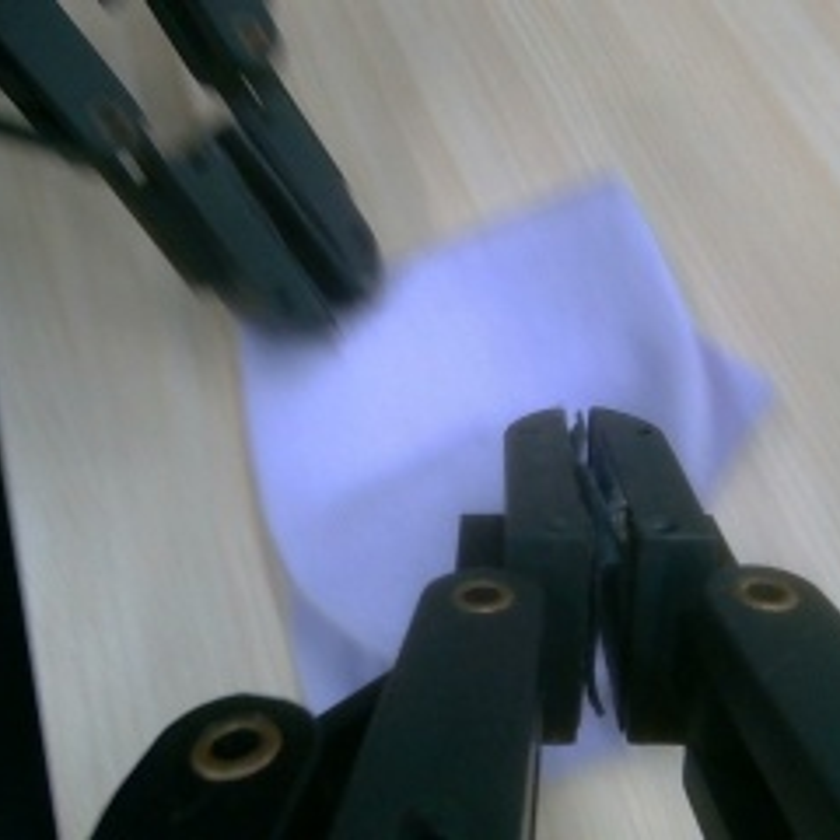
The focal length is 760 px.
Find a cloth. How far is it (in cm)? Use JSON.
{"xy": [526, 323], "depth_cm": 16.3}
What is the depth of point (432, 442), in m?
0.151
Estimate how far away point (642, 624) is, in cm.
6.7
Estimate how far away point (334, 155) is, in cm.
18.2
